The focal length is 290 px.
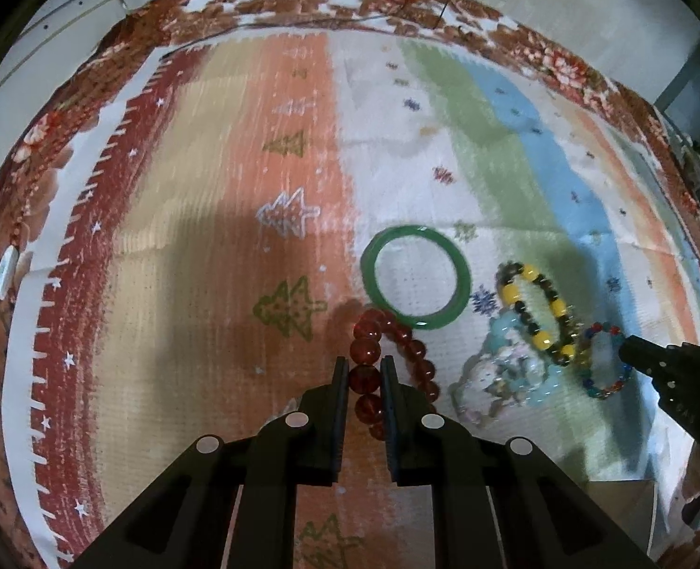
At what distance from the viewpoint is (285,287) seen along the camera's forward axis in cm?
16.9

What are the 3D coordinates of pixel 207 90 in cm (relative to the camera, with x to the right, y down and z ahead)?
(-16.5, -22.3, 24.7)

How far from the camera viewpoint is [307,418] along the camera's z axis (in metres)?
0.08

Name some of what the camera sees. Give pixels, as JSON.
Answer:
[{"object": "pale blue bead bracelet", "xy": [505, 362]}, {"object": "red bead bracelet", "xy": [366, 350]}, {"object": "green bangle", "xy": [417, 276]}]

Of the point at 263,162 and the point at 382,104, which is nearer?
the point at 263,162

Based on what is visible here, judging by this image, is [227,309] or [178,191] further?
[178,191]

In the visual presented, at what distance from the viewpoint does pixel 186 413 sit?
13.0 centimetres

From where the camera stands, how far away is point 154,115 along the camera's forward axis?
0.744 feet

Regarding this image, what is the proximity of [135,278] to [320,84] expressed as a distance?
26.6cm

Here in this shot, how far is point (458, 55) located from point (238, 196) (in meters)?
0.49

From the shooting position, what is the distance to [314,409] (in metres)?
0.09

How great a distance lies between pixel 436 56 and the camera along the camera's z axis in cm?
35.7

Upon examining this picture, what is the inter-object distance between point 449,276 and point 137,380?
0.702 feet

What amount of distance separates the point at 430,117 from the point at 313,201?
0.18m

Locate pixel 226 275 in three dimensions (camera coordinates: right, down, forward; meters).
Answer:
(-0.076, -0.006, 0.168)

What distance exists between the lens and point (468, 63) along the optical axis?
37.4 centimetres

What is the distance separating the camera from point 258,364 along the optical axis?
0.15 m

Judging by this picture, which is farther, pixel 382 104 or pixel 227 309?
pixel 382 104
